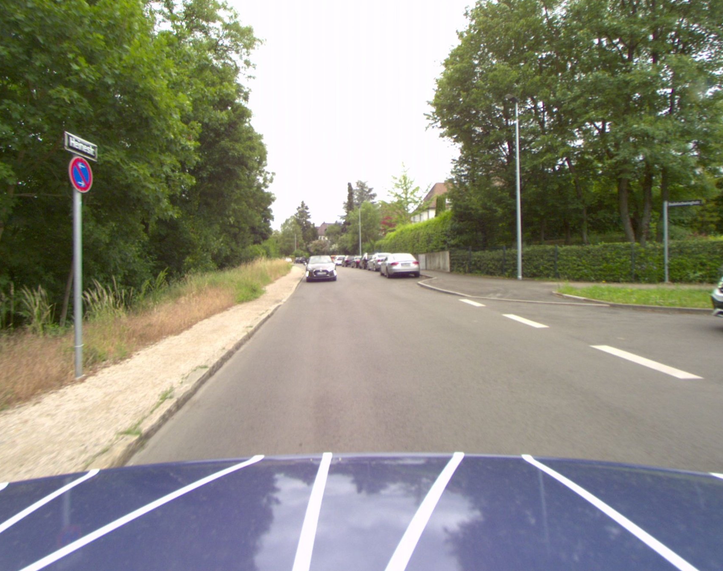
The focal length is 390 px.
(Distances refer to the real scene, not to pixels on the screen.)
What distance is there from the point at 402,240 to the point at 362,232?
954 inches

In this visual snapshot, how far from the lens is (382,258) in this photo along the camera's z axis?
29771 millimetres

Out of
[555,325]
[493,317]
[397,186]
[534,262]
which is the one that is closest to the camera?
[555,325]

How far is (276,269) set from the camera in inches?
953

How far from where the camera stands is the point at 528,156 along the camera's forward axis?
18.8m

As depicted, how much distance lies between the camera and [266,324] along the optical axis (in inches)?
365

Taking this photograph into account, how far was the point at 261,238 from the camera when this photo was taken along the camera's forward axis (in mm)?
47537

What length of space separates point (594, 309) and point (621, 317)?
0.99 m

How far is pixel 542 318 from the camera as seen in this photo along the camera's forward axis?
954 centimetres

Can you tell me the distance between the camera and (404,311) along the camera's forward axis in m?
11.0

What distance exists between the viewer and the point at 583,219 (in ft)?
65.2

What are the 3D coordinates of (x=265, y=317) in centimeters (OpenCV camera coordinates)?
(-249, 81, 982)

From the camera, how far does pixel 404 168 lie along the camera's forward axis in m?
53.6

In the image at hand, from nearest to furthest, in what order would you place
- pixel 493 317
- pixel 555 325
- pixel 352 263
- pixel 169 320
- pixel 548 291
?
1. pixel 169 320
2. pixel 555 325
3. pixel 493 317
4. pixel 548 291
5. pixel 352 263

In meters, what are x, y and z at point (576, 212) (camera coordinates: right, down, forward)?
(10.56, -3.65, 20.14)

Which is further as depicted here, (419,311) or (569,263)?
(569,263)

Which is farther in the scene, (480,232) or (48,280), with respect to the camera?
(480,232)

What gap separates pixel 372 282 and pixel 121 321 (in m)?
15.2

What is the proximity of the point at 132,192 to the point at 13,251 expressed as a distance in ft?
15.7

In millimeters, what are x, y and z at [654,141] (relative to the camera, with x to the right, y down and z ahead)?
(11646, -5821, 16351)

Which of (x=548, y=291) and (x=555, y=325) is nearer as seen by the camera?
(x=555, y=325)

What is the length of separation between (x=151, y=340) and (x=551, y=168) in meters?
17.3

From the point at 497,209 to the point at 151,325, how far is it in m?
17.2
